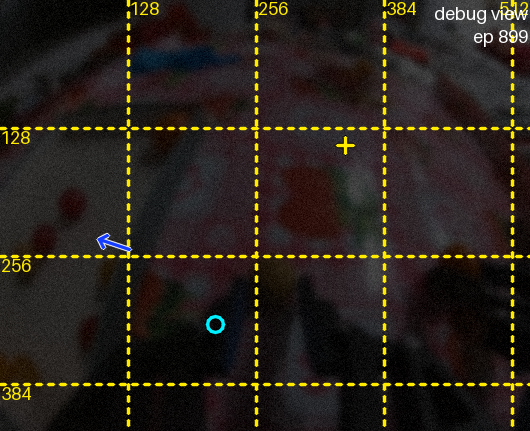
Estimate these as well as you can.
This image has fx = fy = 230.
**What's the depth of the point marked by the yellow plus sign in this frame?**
around 23.0 centimetres

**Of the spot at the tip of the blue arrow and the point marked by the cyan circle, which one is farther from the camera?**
the spot at the tip of the blue arrow

